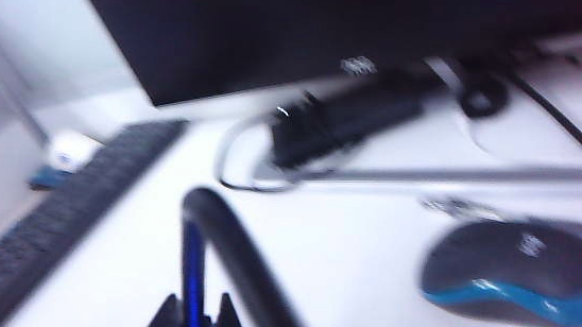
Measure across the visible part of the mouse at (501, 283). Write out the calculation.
True size ≈ 5.2 cm
Opposite edges: (501, 221), (501, 320)
Apparent size = 320 - 221 = 99 px
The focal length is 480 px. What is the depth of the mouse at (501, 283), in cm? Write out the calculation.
Distance from the camera = focal length · true size / apparent size = 480 · 5.2 / 99 = 25.2 cm
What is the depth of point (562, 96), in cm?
38.5
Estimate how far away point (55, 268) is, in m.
0.519
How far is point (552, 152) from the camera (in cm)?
34.1
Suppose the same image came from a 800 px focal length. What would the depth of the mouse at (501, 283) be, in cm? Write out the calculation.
Distance from the camera = focal length · true size / apparent size = 800 · 5.2 / 99 = 42.0 cm
